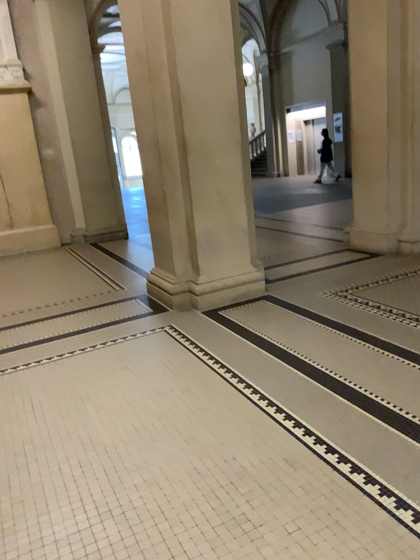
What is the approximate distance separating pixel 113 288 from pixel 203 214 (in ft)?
4.80

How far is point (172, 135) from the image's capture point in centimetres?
389

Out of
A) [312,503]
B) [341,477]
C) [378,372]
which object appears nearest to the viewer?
[312,503]

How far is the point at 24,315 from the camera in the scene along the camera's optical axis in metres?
4.49

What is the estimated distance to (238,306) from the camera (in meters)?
4.11

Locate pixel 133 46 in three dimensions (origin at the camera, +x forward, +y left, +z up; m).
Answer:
(3.83, 0.63, 1.90)

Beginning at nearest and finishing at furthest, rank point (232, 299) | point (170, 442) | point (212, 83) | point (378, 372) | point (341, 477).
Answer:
point (341, 477)
point (170, 442)
point (378, 372)
point (212, 83)
point (232, 299)

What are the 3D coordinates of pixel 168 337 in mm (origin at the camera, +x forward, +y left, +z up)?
(3588, 325, -449)

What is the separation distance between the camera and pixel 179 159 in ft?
13.0

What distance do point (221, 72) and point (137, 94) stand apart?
72 cm

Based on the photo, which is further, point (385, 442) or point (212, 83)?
point (212, 83)

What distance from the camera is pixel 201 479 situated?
2.00 meters

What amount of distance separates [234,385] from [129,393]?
63 cm

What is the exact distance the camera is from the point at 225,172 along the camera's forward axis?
13.5ft

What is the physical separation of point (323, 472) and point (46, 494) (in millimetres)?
1189

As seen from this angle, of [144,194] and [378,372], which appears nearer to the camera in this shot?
[378,372]

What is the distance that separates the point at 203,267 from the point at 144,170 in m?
1.03

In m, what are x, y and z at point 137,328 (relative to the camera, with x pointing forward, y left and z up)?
(3.84, 0.60, -0.41)

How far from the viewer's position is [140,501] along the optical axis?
191 centimetres

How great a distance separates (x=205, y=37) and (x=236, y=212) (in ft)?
4.79

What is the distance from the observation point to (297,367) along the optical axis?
9.45 feet

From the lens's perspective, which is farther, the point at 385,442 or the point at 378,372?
the point at 378,372

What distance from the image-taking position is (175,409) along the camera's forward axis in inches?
101
